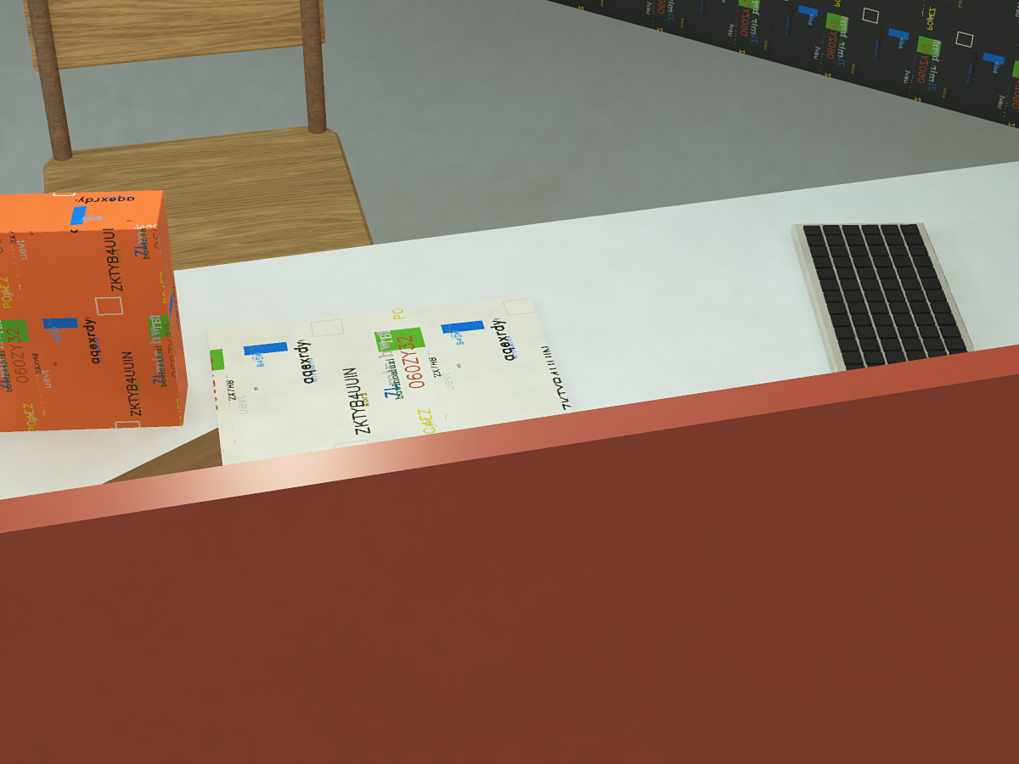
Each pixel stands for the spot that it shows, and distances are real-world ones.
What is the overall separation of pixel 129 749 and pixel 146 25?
1.927 metres

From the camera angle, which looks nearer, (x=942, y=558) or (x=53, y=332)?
(x=942, y=558)

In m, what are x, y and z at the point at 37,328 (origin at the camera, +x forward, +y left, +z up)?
(1.426, 0.379, 0.043)

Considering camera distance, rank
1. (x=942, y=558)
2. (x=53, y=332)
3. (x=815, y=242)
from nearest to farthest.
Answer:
(x=942, y=558), (x=53, y=332), (x=815, y=242)

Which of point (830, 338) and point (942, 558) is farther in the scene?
point (830, 338)

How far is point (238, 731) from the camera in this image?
2.548 ft

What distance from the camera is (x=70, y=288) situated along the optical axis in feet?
4.609

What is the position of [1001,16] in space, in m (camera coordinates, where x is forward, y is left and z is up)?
(3.557, -0.987, 0.733)

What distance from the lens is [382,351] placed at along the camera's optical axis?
157.9cm

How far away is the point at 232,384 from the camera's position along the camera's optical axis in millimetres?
1538

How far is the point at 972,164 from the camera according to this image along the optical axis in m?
3.546

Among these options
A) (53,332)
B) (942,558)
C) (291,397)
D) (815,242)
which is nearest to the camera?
(942,558)

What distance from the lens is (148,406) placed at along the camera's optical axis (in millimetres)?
1480

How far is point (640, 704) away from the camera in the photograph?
833 mm

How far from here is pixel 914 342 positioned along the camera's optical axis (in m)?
1.572

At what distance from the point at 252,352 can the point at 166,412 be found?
0.391 ft

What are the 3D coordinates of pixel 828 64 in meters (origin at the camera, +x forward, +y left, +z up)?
(3.826, -0.687, 0.684)

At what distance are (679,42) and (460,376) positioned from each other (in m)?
2.566

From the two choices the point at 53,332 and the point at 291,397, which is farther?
the point at 291,397

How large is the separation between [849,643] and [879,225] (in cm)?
95.1

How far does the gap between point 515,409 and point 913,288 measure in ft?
1.327

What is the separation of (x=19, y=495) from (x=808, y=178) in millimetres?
2346

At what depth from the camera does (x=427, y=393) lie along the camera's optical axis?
1.530m
